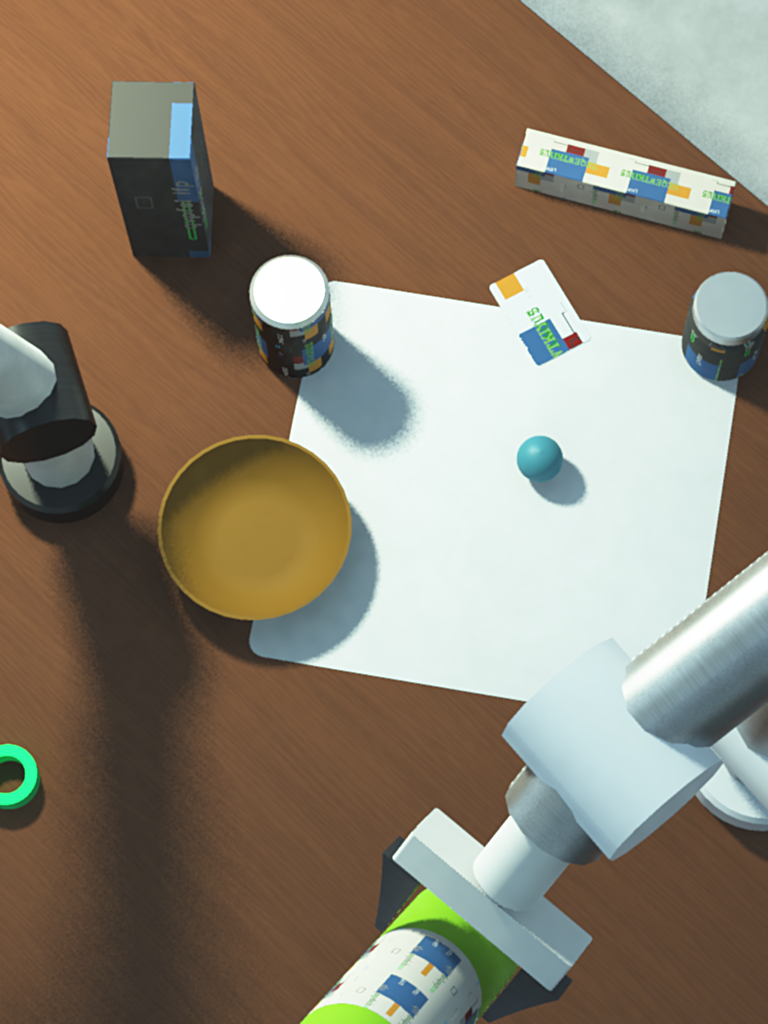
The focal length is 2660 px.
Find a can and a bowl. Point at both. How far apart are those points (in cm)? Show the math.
Can: pixel (292, 316), depth ≈ 218.6 cm
Bowl: pixel (254, 527), depth ≈ 225.4 cm
Gap in the image plane ≈ 17.7 cm
Depth gap = 225.4 - 218.6 = 6.8 cm
Distance = √(gap in the image plane² + depth gap²) = √(17.7² + 6.8²) = 19.0 cm
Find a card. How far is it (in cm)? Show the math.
Location: (539, 312)
Edge pixels: (515, 272), (563, 352)
Size in pixels = √((563 - 515)² + (352 - 272)²) = 93 px
Actual size ≈ 8.4 cm
Depth = focal length · actual size / size in pixels = 2660 · 8.4 / 93 = 240.3 cm
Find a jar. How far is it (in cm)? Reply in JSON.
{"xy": [725, 326], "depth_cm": 220.5}
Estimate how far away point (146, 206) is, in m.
2.237
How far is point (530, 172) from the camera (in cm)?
231.7
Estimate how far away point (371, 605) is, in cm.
223.6
